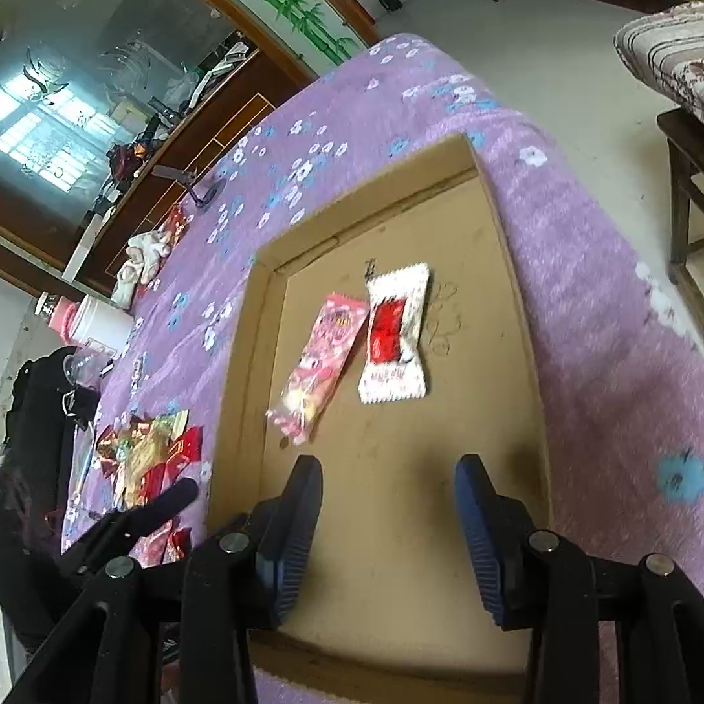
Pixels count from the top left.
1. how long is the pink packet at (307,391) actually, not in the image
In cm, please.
It's 9.6 cm long.
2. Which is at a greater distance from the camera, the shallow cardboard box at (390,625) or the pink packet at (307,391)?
The farther one is the pink packet.
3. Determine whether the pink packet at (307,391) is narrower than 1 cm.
no
